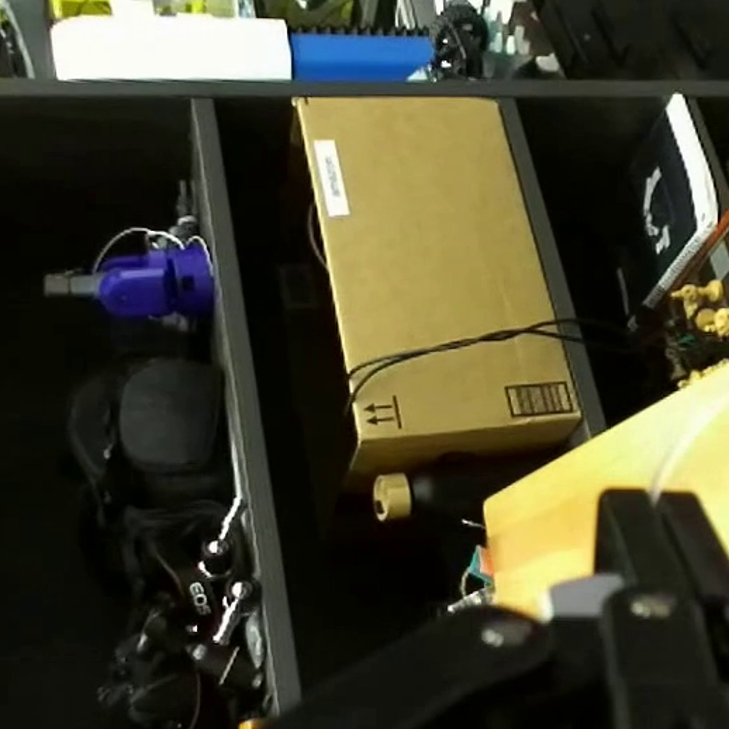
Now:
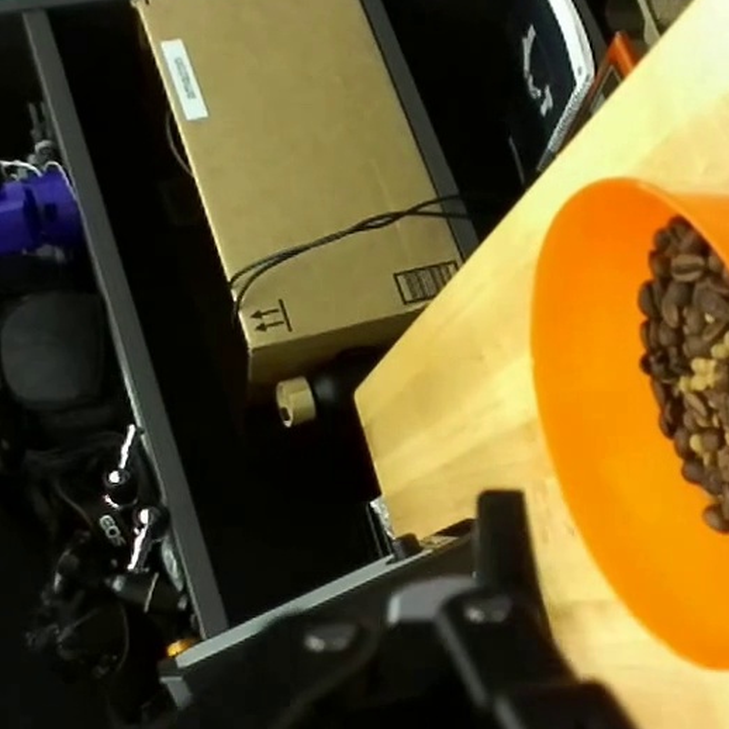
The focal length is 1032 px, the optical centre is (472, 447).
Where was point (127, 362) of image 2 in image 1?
[239, 436]
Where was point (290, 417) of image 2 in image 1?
[385, 511]
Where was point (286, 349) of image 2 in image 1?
[392, 445]
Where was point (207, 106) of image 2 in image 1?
[350, 205]
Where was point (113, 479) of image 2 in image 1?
[211, 548]
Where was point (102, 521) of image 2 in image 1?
[191, 587]
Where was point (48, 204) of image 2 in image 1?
[186, 276]
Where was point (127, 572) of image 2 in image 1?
[210, 641]
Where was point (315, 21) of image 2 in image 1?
[460, 140]
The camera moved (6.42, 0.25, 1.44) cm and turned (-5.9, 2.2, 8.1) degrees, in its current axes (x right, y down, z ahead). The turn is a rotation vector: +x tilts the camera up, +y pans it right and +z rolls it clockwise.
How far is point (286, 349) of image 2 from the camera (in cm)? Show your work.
Same point in image 1: (392, 445)
Lens distortion: small
Corrected for the turn = (392, 445) rotated by (5.9, -2.2, -8.1) degrees = (345, 353)
Shift in x = 345 - 286 = 59 px
Pixels from centre = 345 - 472 = -127 px
Depth = (focal length * move right - pixels from centre * move ahead) / shift = (1032 * 6.42 - (-127) * 1.44) / 59 = (6625.44 - (-182.88)) / 59 = 6808.32 / 59 = 115.4 cm
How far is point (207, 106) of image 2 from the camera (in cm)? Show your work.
Same point in image 1: (350, 205)
Lens distortion: small
Corrected for the turn = (350, 205) rotated by (5.9, -2.2, -8.1) degrees = (264, 112)
Shift in x = 264 - 207 = 57 px
Pixels from centre = 264 - 472 = -208 px
Depth = (focal length * move right - pixels from centre * move ahead) / shift = (1032 * 6.42 - (-208) * 1.44) / 57 = (6625.44 - (-299.52)) / 57 = 6924.96 / 57 = 121.5 cm
